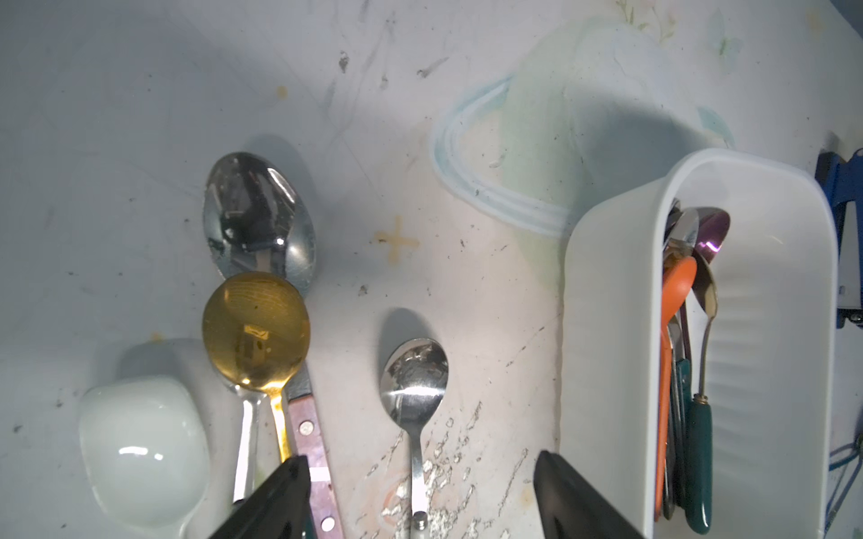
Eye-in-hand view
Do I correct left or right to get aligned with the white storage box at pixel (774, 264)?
Right

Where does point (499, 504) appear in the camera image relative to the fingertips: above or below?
Below

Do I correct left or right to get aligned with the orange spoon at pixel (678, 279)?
Right

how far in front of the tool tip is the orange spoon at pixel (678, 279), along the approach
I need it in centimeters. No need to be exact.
11 centimeters

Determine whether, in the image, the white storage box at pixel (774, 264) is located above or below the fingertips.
Above

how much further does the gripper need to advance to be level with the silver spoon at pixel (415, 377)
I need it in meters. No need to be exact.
0.05 meters

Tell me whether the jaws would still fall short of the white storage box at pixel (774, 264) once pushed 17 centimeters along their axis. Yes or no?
No

